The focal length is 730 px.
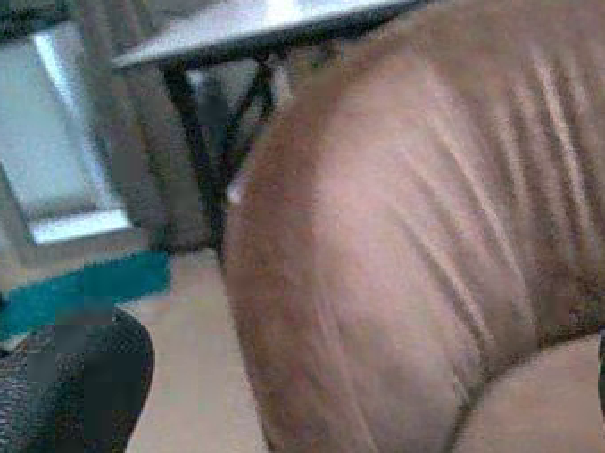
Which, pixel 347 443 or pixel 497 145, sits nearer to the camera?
pixel 347 443

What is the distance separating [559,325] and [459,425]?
172 millimetres

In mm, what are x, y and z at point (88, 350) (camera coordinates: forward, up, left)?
(82, -14, 24)

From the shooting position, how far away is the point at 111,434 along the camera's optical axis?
0.085 m

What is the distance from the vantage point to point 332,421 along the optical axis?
57.2cm

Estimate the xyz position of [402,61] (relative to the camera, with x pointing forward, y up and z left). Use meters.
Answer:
(0.757, 0.166, -0.102)

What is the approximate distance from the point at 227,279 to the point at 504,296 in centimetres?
29.6

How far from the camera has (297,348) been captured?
1.868 feet

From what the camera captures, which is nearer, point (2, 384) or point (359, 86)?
point (2, 384)

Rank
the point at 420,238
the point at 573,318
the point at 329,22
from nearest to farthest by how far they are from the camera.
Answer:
1. the point at 420,238
2. the point at 573,318
3. the point at 329,22

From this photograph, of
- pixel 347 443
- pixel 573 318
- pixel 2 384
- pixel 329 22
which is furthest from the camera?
pixel 329 22

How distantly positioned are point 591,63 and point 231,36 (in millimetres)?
460

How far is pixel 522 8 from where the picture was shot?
782 mm

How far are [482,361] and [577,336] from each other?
0.129 metres

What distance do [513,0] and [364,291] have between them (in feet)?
1.282

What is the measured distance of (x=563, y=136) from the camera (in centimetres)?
74.7

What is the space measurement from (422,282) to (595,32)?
33.3cm

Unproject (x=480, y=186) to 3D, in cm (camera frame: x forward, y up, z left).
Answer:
(73.2, 3.9, -17.9)

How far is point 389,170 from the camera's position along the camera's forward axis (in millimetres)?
679

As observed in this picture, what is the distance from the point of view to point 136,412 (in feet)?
0.315

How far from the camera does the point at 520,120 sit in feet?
2.453

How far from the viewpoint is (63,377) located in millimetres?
75

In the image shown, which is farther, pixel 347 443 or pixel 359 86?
pixel 359 86
